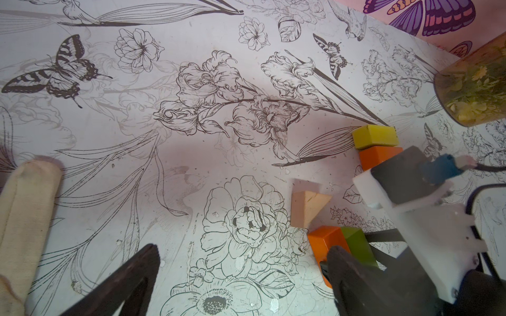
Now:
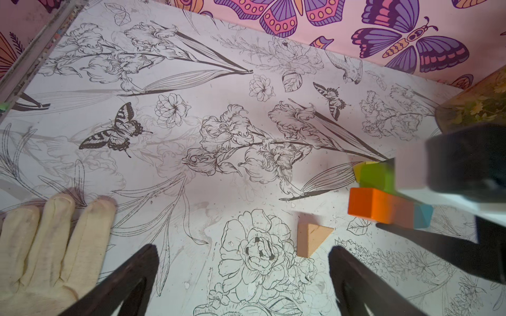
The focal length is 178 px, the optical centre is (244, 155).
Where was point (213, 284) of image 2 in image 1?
[194, 260]
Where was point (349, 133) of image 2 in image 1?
[350, 95]
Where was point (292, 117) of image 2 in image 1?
[289, 71]
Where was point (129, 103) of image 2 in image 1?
[76, 36]
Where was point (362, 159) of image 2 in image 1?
[361, 123]
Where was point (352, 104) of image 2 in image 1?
[354, 63]
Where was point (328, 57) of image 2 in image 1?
[331, 7]
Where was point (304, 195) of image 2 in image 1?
[300, 160]
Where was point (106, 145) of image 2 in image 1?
[44, 90]
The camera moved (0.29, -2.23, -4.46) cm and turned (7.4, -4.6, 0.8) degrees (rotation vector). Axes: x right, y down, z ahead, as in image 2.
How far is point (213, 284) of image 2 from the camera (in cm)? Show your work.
In image 1: (194, 260)
Lens distortion: small, but non-square pixels can throw off triangulation
Depth by eye ~ 21.6 cm
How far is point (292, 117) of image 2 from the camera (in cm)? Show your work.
In image 1: (289, 71)
Lens distortion: small, but non-square pixels can throw off triangulation
Depth by eye ~ 34.8 cm
